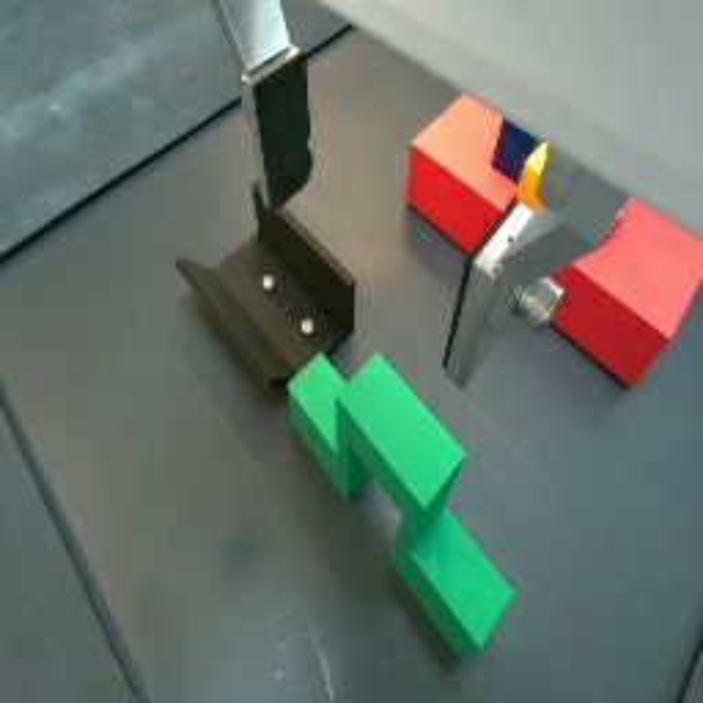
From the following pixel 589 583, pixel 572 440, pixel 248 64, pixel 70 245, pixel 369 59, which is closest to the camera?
pixel 248 64

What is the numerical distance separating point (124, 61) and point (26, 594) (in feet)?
1.260

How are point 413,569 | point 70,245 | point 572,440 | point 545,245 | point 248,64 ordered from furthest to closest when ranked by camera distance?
point 70,245 → point 572,440 → point 413,569 → point 248,64 → point 545,245

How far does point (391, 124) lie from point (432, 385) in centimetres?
25.6

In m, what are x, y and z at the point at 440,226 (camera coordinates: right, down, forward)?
(0.091, -0.088, 0.403)

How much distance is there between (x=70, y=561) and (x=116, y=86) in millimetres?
351

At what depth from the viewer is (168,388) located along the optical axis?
1.111 ft

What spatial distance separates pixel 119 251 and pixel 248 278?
0.132 meters

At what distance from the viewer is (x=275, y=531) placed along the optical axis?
0.291 meters

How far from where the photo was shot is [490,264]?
0.108 metres

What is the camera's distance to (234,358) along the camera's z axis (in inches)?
13.78

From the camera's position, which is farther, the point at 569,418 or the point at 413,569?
the point at 569,418

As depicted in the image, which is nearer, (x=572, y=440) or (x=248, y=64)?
(x=248, y=64)

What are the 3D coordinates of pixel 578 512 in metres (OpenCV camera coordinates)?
(0.163, 0.084, 0.295)

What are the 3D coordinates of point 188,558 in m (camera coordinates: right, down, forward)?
(-0.103, 0.104, 0.283)

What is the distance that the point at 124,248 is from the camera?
0.404m

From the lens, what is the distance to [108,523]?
29.4 centimetres

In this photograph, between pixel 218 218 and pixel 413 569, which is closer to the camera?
pixel 413 569

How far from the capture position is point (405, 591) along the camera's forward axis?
0.274 m

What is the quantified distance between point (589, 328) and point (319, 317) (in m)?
0.214

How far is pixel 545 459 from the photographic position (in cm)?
31.2

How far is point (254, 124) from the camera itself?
0.510 feet

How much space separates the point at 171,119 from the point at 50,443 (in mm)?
282
